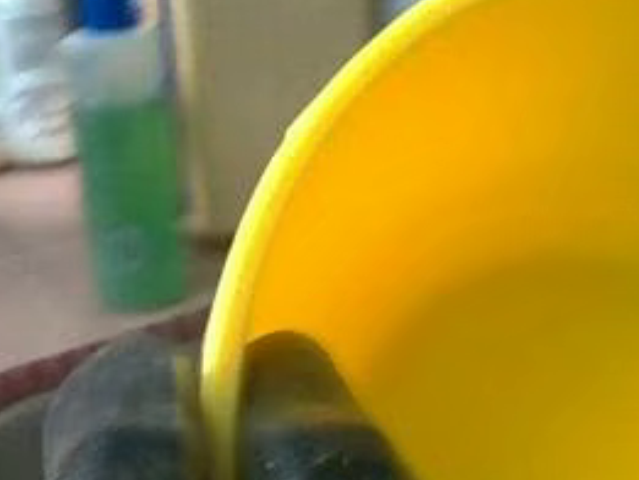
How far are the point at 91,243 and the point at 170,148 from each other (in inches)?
3.10

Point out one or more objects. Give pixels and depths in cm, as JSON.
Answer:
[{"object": "yellow bowl", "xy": [627, 434], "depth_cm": 14.6}]

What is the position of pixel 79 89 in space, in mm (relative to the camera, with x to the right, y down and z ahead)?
(-141, -89, 572)

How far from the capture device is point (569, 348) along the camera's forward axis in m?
0.14

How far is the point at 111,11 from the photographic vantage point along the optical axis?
561 mm

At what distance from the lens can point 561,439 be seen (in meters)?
0.14

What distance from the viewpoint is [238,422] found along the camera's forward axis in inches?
3.12

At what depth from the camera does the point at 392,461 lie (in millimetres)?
71

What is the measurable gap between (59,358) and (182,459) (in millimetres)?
516

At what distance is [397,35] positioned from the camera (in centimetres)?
8.7

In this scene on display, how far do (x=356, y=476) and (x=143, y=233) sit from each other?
0.54 metres

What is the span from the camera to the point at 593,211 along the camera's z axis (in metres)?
0.14

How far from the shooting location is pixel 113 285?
60.4cm

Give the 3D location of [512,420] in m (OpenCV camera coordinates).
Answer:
(0.026, 0.025, 0.140)
